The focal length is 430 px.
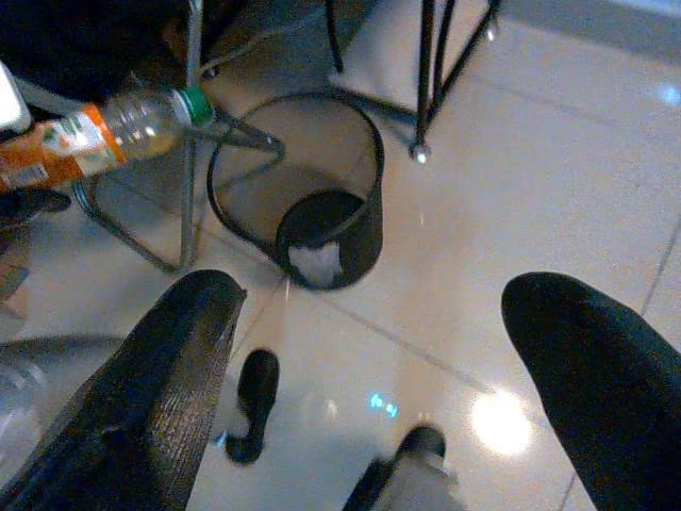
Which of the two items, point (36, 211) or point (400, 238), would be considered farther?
point (400, 238)

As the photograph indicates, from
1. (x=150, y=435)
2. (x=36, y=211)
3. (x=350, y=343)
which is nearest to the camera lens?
(x=150, y=435)

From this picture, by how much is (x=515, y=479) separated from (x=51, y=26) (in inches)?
31.56

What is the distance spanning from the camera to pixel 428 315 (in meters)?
0.717

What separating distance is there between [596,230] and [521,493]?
1.404ft

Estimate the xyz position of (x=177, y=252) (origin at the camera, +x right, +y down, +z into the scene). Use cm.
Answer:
(-32.4, 0.0, 85.9)

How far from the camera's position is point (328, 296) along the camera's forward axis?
76.4 centimetres

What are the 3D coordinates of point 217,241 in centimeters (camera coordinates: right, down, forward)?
(-24.1, -2.3, 85.1)

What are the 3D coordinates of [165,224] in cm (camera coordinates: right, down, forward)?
(-36.0, -5.9, 89.0)

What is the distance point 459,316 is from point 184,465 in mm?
677

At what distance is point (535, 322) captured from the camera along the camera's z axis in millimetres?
89

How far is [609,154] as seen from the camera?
0.750 metres

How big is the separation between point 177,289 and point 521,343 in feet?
0.249

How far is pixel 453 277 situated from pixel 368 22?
0.529 meters

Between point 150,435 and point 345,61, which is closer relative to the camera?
point 150,435

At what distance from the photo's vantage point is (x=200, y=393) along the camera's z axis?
7.6 cm

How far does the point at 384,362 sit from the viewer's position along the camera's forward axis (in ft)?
2.318

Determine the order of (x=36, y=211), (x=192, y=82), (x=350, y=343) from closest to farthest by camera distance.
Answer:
1. (x=36, y=211)
2. (x=192, y=82)
3. (x=350, y=343)

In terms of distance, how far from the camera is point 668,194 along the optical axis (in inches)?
27.83

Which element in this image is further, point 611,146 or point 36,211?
point 611,146

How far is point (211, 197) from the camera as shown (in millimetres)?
580

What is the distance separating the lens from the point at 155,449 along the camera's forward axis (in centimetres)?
6.2

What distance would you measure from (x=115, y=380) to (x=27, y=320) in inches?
41.26
